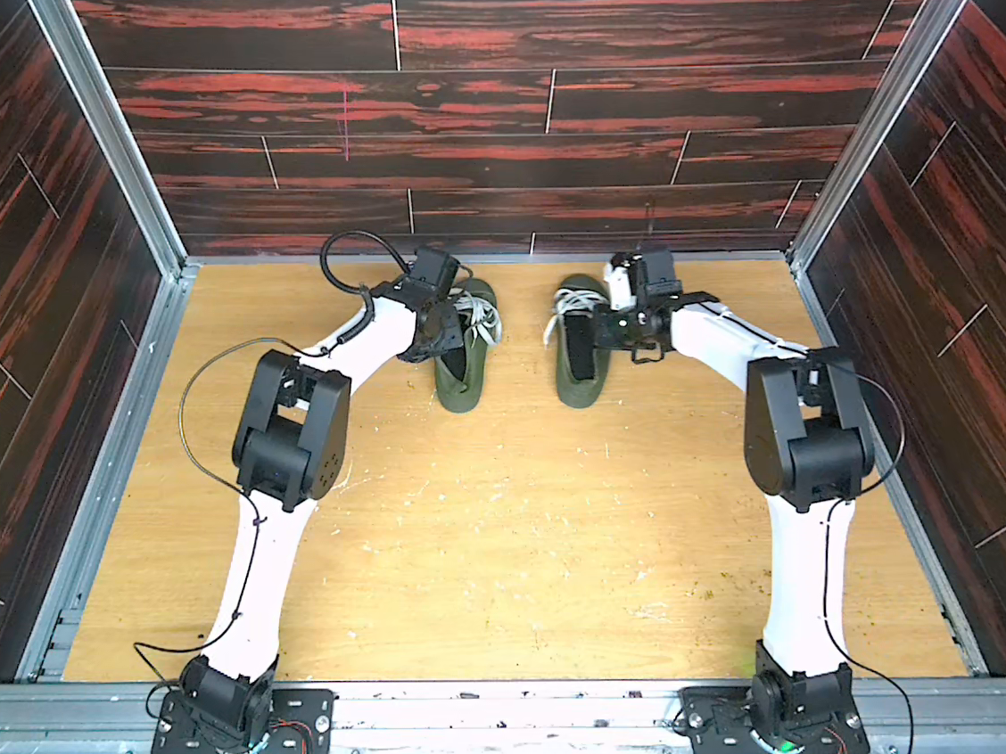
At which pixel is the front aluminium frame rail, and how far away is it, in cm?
(393, 739), 75.2 cm
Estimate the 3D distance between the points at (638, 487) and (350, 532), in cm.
41.5
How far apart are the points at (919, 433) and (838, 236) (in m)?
0.37
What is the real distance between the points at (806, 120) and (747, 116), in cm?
9.1
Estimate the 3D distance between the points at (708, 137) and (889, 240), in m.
0.31
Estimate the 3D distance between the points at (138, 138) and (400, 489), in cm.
70.4
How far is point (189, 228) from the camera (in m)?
1.21
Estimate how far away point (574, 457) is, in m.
0.97
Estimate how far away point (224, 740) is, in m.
0.69
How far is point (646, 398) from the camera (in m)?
1.03
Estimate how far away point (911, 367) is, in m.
0.96
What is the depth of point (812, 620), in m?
0.63
